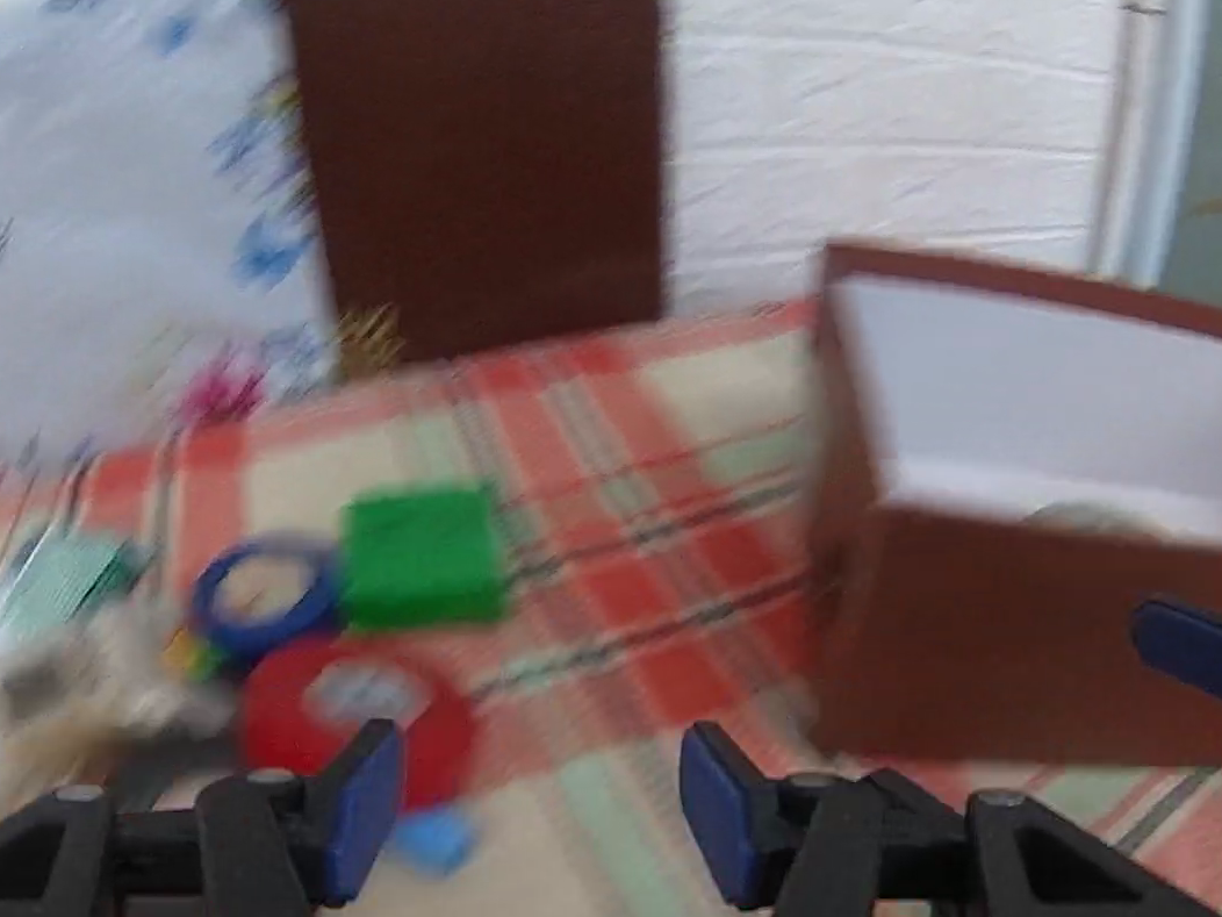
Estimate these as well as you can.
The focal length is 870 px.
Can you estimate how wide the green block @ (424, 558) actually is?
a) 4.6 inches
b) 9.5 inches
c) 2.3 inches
c
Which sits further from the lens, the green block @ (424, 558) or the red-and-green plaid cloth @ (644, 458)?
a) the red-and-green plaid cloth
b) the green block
a
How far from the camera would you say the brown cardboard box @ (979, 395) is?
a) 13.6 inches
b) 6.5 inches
a
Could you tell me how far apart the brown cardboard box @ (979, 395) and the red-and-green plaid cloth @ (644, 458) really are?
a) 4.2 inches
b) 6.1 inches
b
